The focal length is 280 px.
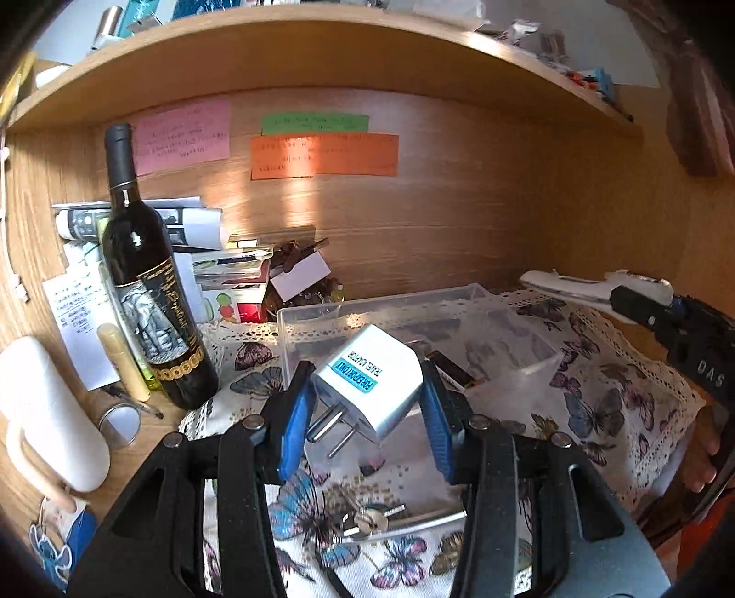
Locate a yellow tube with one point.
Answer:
[122,359]

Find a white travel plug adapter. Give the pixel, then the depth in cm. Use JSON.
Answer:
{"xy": [368, 382], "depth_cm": 9.2}

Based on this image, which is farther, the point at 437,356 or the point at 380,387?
the point at 437,356

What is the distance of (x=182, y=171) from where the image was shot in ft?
0.97

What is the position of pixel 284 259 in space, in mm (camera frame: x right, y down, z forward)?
(-104, -48, 339)

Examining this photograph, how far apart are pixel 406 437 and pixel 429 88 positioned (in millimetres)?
409

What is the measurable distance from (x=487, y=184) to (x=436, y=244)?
142 millimetres

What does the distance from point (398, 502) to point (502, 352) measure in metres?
0.25

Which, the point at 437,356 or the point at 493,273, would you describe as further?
the point at 493,273

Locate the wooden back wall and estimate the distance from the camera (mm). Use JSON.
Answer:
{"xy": [460, 221], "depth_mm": 448}

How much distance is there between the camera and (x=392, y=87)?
0.30m

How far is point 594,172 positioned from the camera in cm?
32.2

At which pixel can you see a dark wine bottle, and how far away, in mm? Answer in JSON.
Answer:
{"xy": [147, 285], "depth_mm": 182}

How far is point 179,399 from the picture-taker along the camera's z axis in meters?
0.24

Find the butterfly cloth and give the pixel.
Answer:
(611,382)

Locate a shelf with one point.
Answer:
[322,51]

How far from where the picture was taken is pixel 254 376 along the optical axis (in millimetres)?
284

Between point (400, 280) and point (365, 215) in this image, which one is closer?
point (365, 215)

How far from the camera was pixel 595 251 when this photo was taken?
1.176ft

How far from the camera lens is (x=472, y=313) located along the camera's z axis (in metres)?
0.42

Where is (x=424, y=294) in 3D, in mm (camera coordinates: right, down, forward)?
(68, -4, 335)

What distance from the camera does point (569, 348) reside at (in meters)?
0.34

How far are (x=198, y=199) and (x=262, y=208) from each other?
0.477 feet
